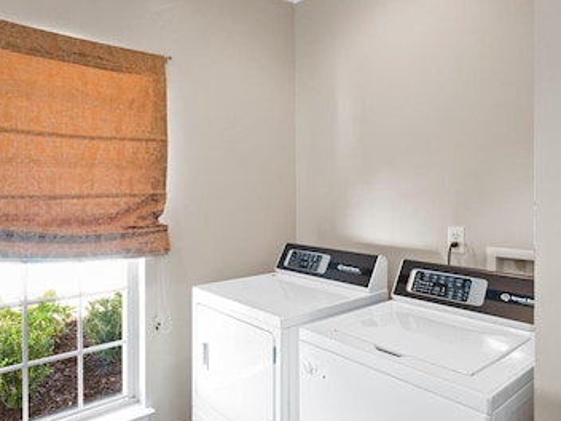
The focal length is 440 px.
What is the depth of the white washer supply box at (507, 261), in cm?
188.1
